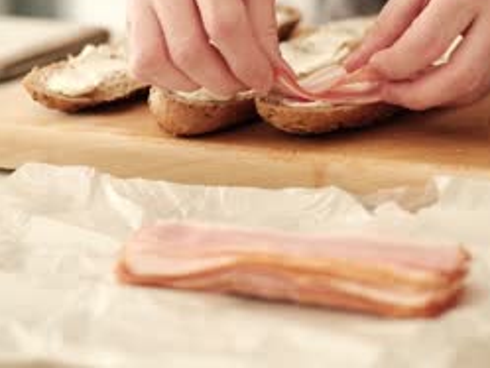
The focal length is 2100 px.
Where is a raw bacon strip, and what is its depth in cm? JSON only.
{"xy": [298, 266], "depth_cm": 108.7}
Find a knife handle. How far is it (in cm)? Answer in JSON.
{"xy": [44, 52], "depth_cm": 159.8}
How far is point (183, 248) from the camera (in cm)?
112.0
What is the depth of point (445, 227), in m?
1.187
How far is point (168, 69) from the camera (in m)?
1.281
